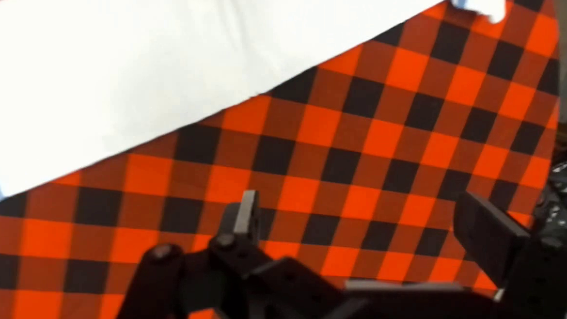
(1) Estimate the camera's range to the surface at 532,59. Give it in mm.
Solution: 422 mm.
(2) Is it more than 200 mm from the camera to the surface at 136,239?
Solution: Yes.
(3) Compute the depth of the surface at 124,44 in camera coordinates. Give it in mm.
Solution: 320 mm.
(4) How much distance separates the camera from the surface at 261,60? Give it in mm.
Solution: 349 mm.
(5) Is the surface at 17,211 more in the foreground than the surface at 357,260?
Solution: Yes.
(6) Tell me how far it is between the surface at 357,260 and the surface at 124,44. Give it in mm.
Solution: 352 mm.
